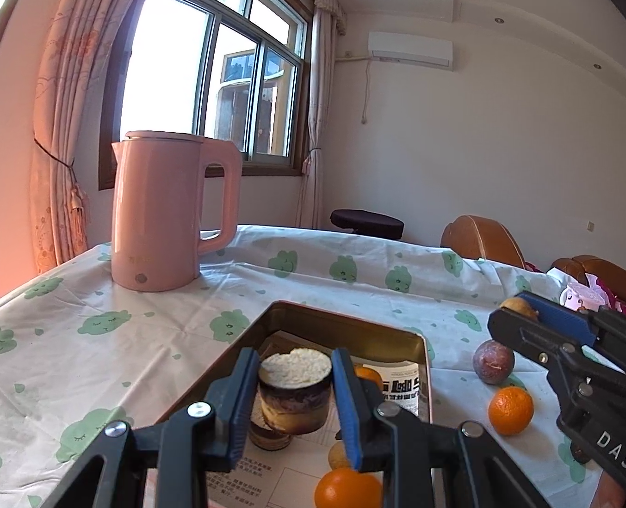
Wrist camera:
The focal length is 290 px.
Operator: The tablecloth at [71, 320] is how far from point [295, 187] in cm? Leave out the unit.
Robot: 224.5
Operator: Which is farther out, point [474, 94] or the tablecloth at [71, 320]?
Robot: point [474, 94]
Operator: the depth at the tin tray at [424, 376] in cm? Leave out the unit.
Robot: 19.6
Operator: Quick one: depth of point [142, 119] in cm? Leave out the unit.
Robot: 99.1
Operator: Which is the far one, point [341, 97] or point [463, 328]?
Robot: point [341, 97]
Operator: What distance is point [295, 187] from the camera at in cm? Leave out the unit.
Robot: 237.6
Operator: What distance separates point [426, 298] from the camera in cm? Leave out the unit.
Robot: 42.9
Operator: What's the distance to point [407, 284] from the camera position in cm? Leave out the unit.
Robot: 44.7
